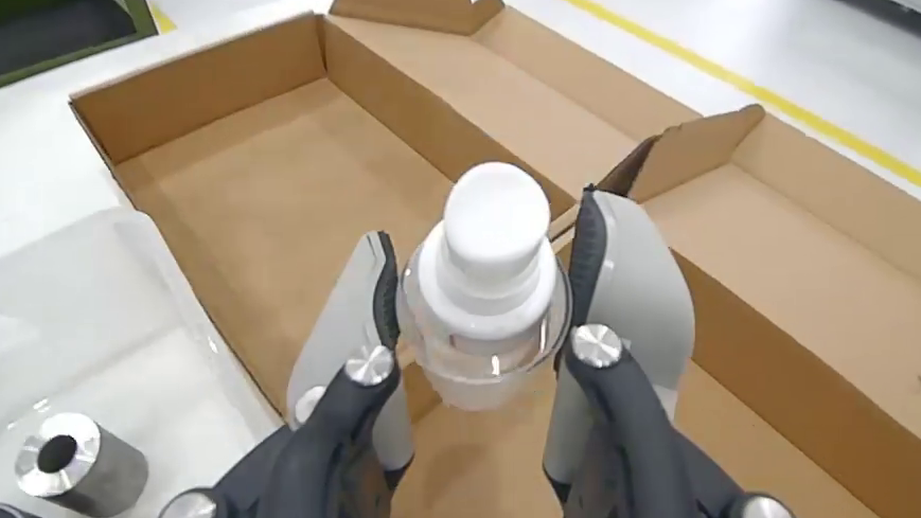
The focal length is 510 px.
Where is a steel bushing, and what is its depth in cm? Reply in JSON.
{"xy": [80, 464], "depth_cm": 22.2}
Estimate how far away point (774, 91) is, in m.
1.652
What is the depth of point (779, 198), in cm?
42.8
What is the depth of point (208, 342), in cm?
21.5
